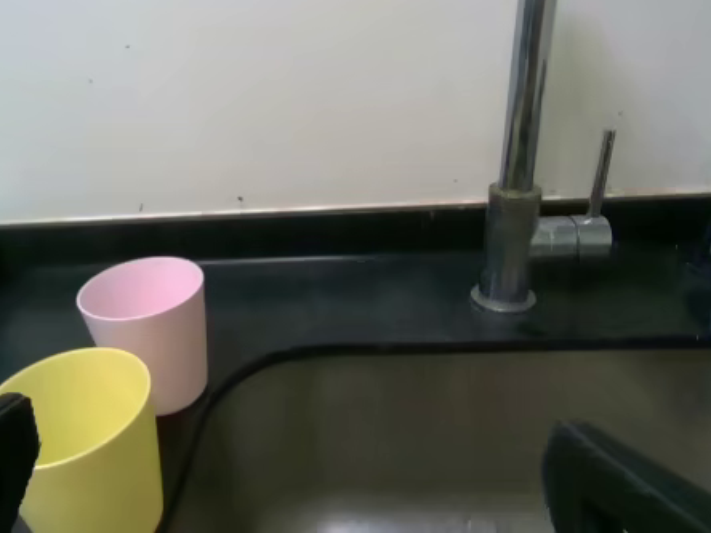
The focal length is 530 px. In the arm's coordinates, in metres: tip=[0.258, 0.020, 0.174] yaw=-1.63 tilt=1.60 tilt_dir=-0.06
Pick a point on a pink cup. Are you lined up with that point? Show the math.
Pink cup: at (148, 333)
Going straight down, the gripper lands: below the picture
Gap right in the picture ≈ -0.094 m
Gap up in the picture ≈ 0.169 m
Picture right, in the arm's axes = (cos(yaw), sin(yaw)) = (cos(-1.63), sin(-1.63)) = (-0.059, -0.998)
Picture up, in the arm's axes = (-sin(yaw), cos(yaw)) = (0.998, -0.059)
Move = gap right × picture right + gap up × picture up = -0.094 × (-0.059, -0.998) + 0.169 × (0.998, -0.059) = (0.174, 0.084) m
New position = tip + move = (0.258, 0.020) + (0.174, 0.084) = (0.432, 0.104) m
Distance to move = √(0.174² + 0.084²) = 0.193 m
Lined up (within 0.02 m)? 0.193 ≥ 0.02, so no
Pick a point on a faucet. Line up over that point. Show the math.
Faucet: at (524, 133)
Going straight down, the gripper lands: below the picture
Gap right in the picture ≈ 0.158 m
Gap up in the picture ≈ 0.301 m
Picture right, in the arm's axes = (cos(yaw), sin(yaw)) = (cos(-1.63), sin(-1.63)) = (-0.059, -0.998)
Picture up, in the arm's axes = (-sin(yaw), cos(yaw)) = (0.998, -0.059)
Move = gap right × picture right + gap up × picture up = 0.158 × (-0.059, -0.998) + 0.301 × (0.998, -0.059) = (0.291, -0.175) m
New position = tip + move = (0.258, 0.020) + (0.291, -0.175) = (0.549, -0.155) m
Distance to move = √(0.291² + (-0.175)²) = 0.340 m
Lined up already (within 0.02 m)? 0.340 ≥ 0.02, so no
